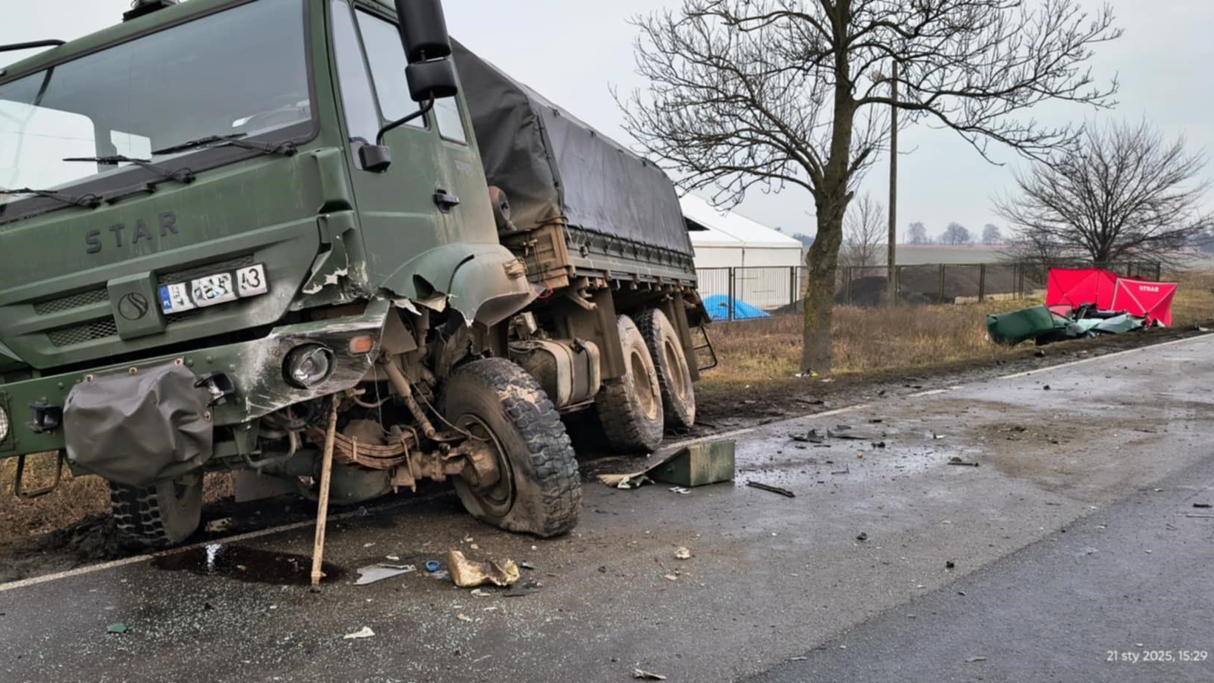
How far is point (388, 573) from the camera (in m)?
4.727
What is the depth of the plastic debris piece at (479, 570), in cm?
448.4
